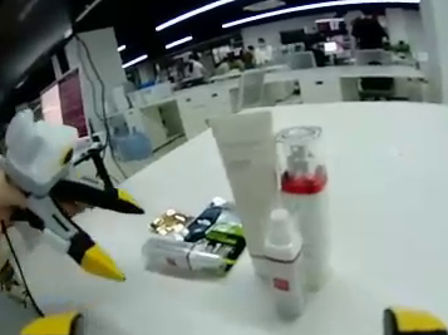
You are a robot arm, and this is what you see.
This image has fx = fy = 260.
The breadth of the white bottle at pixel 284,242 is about 3 cm.
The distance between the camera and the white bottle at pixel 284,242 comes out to 20 cm.
